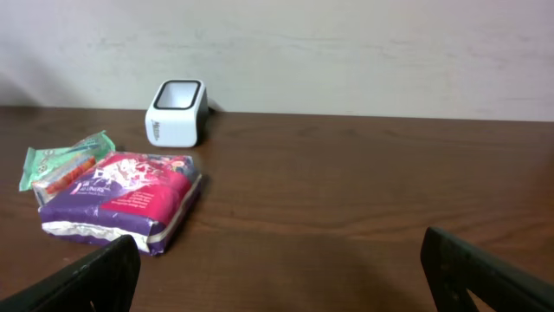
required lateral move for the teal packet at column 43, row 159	Left.
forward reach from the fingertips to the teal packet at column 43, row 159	0.281 m.
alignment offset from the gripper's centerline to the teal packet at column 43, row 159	Left: 0.329 m / down: 0.099 m.
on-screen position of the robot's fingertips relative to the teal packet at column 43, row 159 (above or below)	Below.
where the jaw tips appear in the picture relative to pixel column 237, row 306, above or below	Above.
